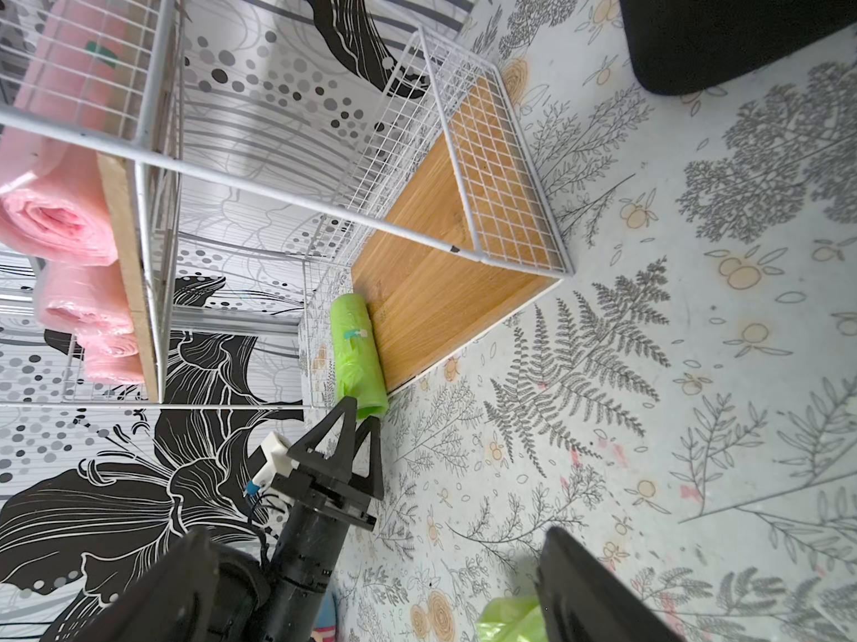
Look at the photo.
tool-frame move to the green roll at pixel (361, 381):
0.020 meters left / 0.139 meters down / 0.283 meters forward.
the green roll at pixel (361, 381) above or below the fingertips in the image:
Above.
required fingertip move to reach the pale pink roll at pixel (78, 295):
0.169 meters left / 0.012 meters up / 0.133 meters forward.
